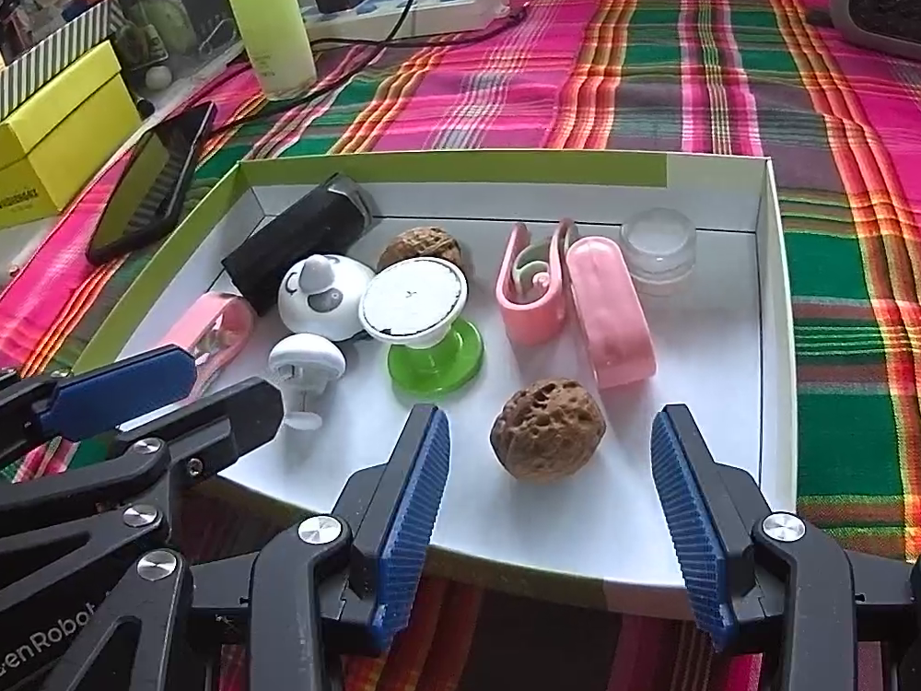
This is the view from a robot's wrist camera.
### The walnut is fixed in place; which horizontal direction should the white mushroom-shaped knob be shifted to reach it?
right

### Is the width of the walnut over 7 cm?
no

